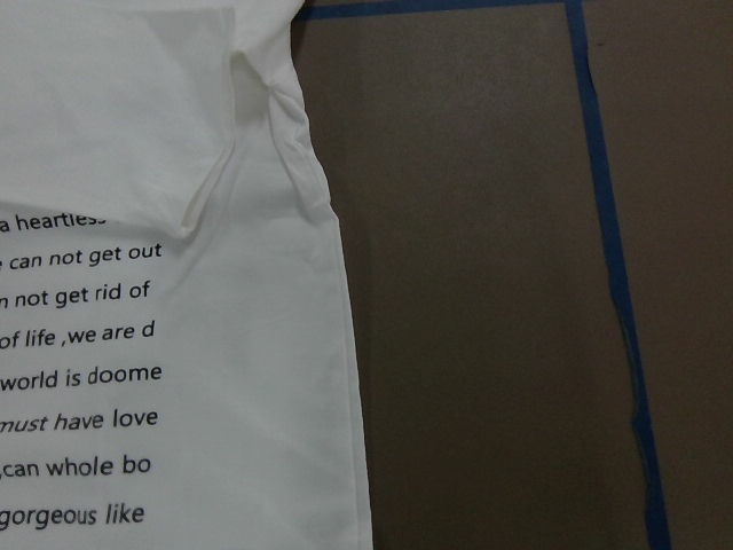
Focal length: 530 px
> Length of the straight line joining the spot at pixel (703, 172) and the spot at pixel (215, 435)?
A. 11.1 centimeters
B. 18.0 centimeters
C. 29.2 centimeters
C.
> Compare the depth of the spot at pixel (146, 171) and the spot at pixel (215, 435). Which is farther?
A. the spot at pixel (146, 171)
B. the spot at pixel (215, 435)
A.
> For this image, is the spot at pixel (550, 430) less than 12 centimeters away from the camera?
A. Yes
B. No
B.
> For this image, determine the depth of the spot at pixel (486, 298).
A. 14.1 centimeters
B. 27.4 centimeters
B.
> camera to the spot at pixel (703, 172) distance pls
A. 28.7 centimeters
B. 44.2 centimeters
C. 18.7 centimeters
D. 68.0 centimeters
A.
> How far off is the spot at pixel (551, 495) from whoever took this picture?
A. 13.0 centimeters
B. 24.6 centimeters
B.
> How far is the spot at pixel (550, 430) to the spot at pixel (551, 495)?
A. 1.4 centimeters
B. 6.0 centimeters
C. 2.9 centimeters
C.
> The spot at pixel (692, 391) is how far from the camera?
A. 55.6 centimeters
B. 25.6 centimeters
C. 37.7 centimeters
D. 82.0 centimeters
B.
